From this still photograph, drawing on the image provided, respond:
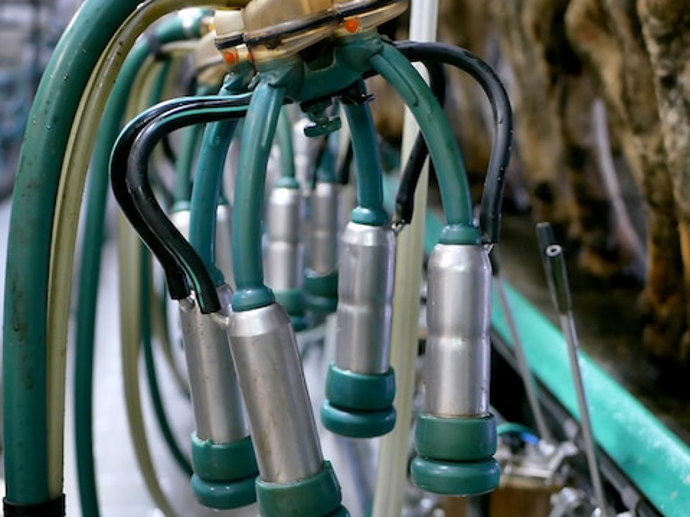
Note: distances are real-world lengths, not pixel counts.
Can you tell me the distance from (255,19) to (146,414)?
5.68 feet

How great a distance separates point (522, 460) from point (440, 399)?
0.67m

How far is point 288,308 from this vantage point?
4.34 feet

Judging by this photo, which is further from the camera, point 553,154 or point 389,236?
point 553,154

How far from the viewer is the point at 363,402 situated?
849 millimetres

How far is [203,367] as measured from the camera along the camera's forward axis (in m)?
0.72

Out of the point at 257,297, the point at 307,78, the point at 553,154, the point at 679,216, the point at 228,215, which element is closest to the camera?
the point at 257,297

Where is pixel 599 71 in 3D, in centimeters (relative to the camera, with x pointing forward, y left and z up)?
(182, -48, 36)

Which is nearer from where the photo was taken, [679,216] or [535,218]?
[679,216]

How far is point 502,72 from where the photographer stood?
15.0ft

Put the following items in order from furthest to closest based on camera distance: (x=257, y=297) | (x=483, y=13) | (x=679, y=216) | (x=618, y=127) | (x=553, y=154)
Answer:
(x=483, y=13) > (x=553, y=154) > (x=618, y=127) > (x=679, y=216) > (x=257, y=297)

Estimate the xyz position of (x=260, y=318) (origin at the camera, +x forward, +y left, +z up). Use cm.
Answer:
(64, 6, -4)

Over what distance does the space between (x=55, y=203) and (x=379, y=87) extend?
281cm

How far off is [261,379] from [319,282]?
74cm

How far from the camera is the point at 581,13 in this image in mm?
1813

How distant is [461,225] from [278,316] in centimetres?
16

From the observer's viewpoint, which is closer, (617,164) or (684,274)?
(684,274)

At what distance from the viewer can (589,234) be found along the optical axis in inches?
90.1

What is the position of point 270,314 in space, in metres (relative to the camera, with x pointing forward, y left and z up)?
(0.65, 0.05, -0.04)

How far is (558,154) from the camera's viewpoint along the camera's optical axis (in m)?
2.56

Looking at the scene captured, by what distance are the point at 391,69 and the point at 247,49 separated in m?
0.12

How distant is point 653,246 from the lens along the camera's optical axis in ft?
5.56

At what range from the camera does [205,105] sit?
0.72 metres
